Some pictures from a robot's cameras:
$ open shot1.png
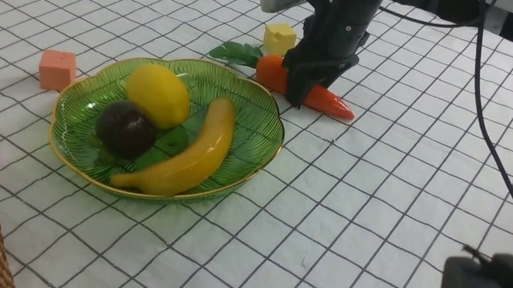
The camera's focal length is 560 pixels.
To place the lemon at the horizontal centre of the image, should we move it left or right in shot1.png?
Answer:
Right
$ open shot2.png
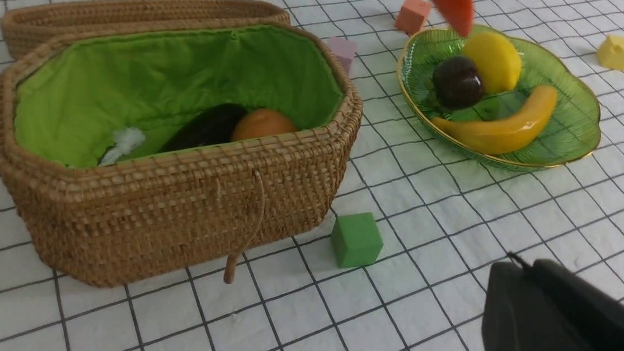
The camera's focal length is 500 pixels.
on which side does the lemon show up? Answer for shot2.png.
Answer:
Right
